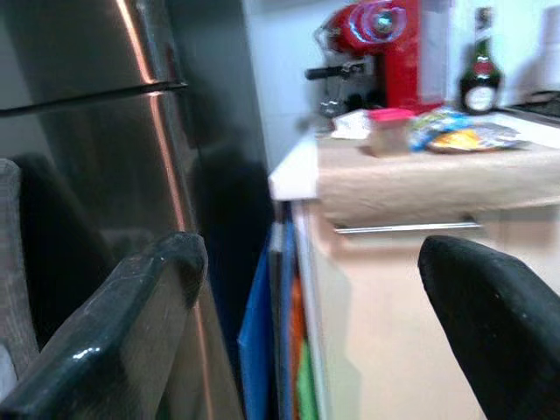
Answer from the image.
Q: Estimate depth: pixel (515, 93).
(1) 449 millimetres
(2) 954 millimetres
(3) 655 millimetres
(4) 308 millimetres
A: (2) 954 millimetres
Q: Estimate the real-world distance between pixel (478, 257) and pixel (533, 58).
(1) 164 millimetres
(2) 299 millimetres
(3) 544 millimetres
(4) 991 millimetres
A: (4) 991 millimetres
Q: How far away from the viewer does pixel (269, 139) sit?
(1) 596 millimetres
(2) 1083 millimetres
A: (2) 1083 millimetres
